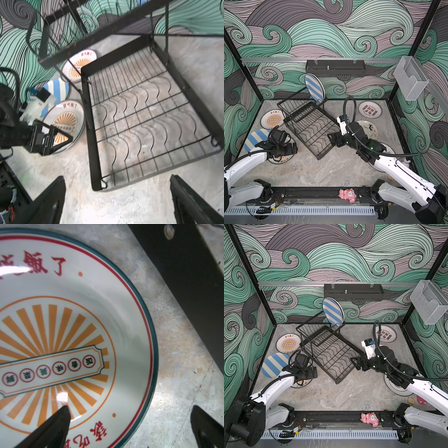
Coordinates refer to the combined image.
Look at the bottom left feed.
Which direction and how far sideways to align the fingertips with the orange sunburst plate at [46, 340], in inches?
Relative to the jaws, the side-to-side position of the orange sunburst plate at [46, 340] is 3.1 in left.
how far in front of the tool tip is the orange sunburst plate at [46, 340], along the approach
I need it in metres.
Along the tool axis, the orange sunburst plate at [46, 340] sits beyond the tool tip by 0.046 m.
